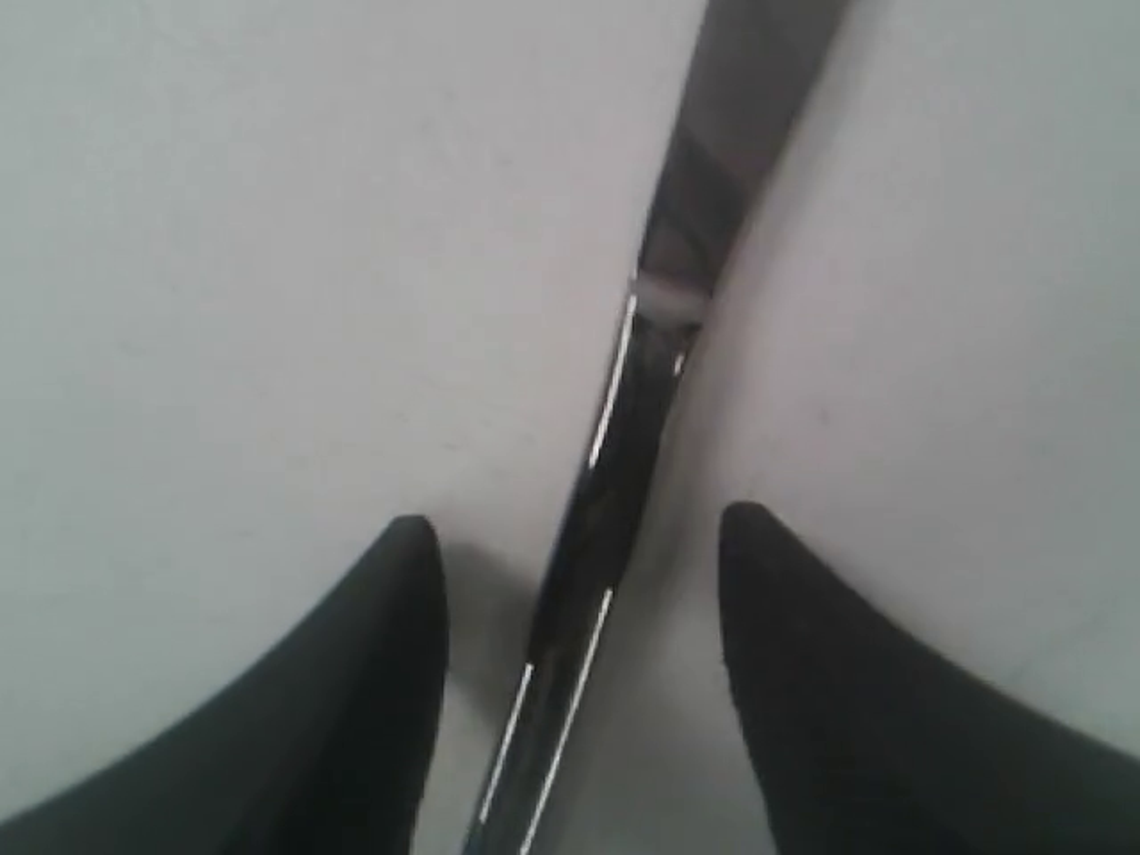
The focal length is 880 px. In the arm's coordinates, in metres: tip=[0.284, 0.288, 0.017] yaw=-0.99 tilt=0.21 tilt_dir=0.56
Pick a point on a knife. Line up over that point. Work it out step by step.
Knife: at (613, 462)
Spot straight below the gripper: (562, 602)
Error right in the picture ≈ 0.007 m
Error up in the picture ≈ 0.022 m
Picture right, in the arm's axes = (cos(yaw), sin(yaw)) = (cos(-0.99), sin(-0.99)) = (0.549, -0.836)
Picture up, in the arm's axes = (-sin(yaw), cos(yaw)) = (0.836, 0.549)
Move = error right × picture right + error up × picture up = 0.007 × (0.549, -0.836) + 0.022 × (0.836, 0.549) = (0.022, 0.006) m
Target = tip + move = (0.284, 0.288) + (0.022, 0.006) = (0.306, 0.294) m
Distance to move = √(0.022² + 0.006²) = 0.023 m
Lined up before the move (within 0.02 m)? 0.023 ≥ 0.02, so no
